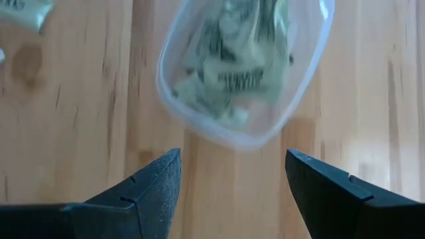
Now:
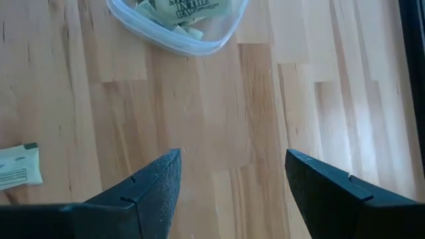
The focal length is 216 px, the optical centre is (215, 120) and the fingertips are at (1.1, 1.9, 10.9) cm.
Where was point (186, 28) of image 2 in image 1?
[231, 110]
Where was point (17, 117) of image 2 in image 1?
[52, 182]
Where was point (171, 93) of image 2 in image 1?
[205, 170]
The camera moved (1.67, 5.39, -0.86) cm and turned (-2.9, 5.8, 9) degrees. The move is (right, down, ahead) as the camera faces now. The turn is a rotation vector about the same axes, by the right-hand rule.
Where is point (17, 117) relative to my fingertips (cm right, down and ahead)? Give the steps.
Match in image 1: (52, 182)
Lens distortion: small
With the camera's turn undone = (52, 182) rotated by (2.9, -5.8, -9) degrees = (30, 203)
Disparity in y = 203 - 117 = 86 px
Pixels from centre = 203 - 120 = 83 px
Depth = (focal length · move down - pixels from centre · move ahead) / disparity = (216 · 5.39 - 83 · (-0.86)) / 86 = (1164.24 - (-71.38)) / 86 = 1235.62 / 86 = 14.4 cm
Right of the camera ≈ -13.4 cm
Down from the camera ≈ -0.2 cm
Offset = (right, down, depth) - fingertips = (-13.4, -0.2, 14.4) - (1.1, 1.9, 10.9) = (-14.5, -2.1, 3.5) cm
If I closed now, would that point be between the fingertips? no
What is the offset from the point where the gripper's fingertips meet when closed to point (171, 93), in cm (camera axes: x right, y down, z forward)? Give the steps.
Match in image 1: (205, 170)
Lens distortion: small
With the camera's turn undone = (205, 170) rotated by (2.9, -5.8, -9) degrees = (190, 162)
Disparity in y = 162 - 93 = 69 px
Pixels from centre = 162 - 120 = 42 px
Depth = (focal length · move down - pixels from centre · move ahead) / disparity = (216 · 5.39 - 42 · (-0.86)) / 69 = (1164.24 - (-36.12)) / 69 = 1200.36 / 69 = 17.4 cm
Right of the camera = (x - centre x) · depth / focal length = (171 - 215) · 17.4 / 216 = -3.5 cm
Down from the camera = (y - centre y) · depth / focal length = (93 - 120) · 17.4 / 216 = -2.2 cm
Offset = (right, down, depth) - fingertips = (-3.5, -2.2, 17.4) - (1.1, 1.9, 10.9) = (-4.6, -4.1, 6.5) cm
If I closed now, would that point be between the fingertips? no
